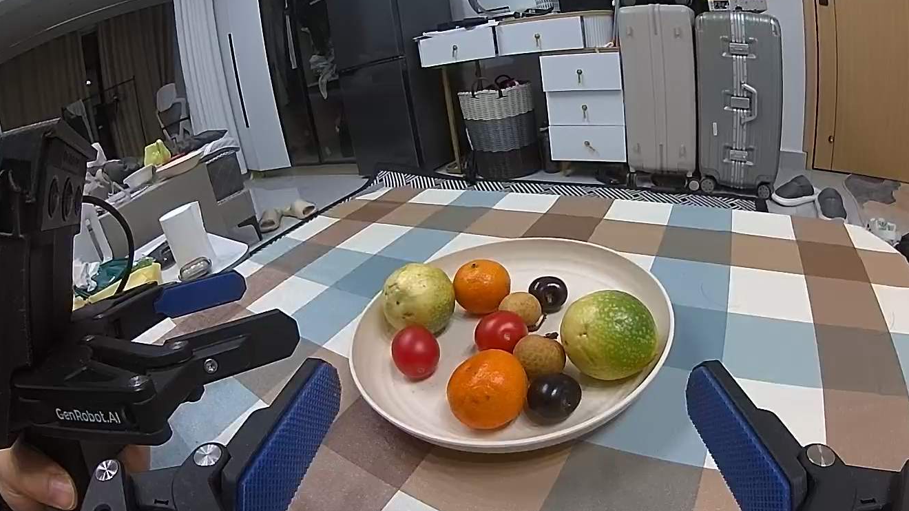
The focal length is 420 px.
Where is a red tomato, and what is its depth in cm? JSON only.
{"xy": [415, 351], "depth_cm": 23.4}
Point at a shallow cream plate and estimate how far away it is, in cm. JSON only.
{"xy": [408, 404], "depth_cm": 22.3}
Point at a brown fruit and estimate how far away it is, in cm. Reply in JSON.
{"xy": [541, 355], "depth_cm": 21.8}
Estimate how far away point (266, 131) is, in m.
2.816
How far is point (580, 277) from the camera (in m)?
0.312
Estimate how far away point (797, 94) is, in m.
1.648
